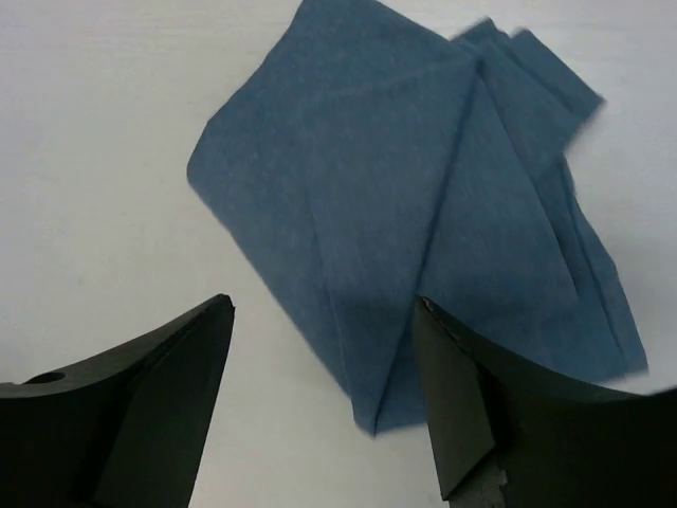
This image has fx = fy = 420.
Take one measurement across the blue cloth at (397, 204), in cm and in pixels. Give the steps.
Actual span ≈ 19.5 cm
Endpoints: (235, 239), (568, 168)
Span in pixels = sqrt((568 - 235)^2 + (239 - 168)^2) = 340 px
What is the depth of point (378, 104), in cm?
20.2
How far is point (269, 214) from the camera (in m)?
0.243
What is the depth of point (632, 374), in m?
0.227
